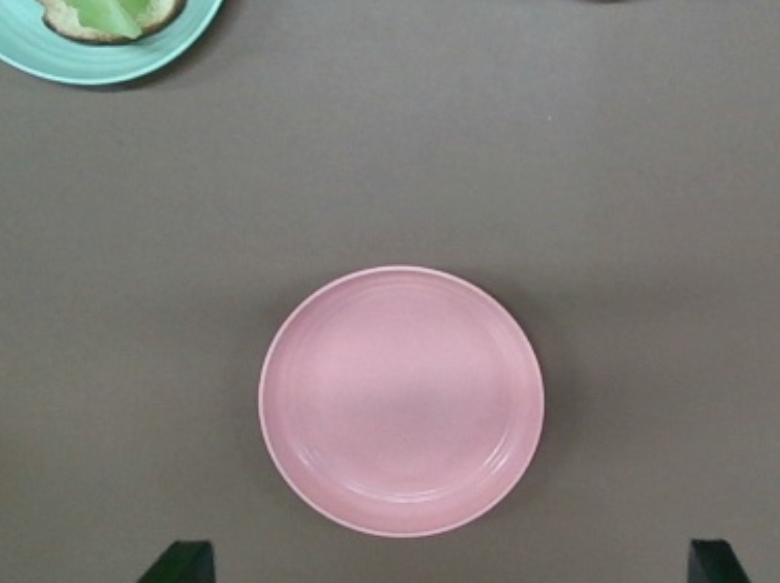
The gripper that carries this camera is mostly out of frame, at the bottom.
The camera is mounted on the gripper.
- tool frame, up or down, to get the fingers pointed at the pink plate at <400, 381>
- down
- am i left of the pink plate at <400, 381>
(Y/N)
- N
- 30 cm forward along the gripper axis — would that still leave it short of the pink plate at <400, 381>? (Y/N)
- Y
